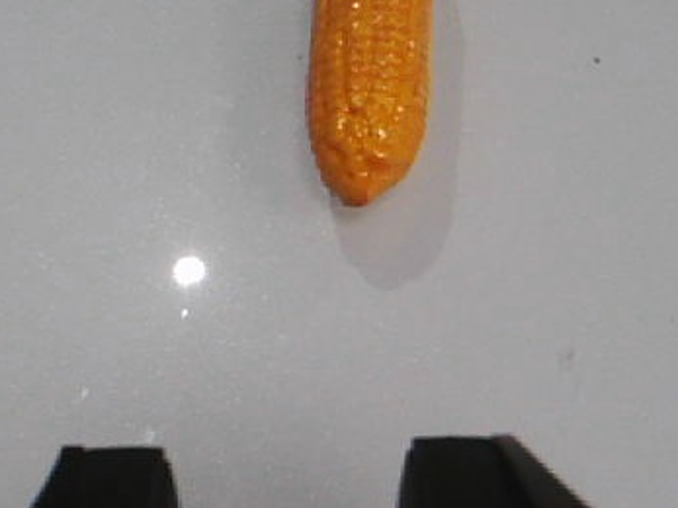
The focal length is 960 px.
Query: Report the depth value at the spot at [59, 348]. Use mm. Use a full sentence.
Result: The estimated depth of the spot at [59, 348] from the camera is 295 mm.
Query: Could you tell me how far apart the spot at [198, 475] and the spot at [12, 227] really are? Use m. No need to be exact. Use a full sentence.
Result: The Euclidean distance from the spot at [198, 475] to the spot at [12, 227] measures 0.11 m.
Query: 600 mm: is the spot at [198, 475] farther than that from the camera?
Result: no
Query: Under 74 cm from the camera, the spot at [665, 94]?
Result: yes
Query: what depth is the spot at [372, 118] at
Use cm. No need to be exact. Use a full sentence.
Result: Seen from the camera, the spot at [372, 118] lies at a depth of 30 cm.
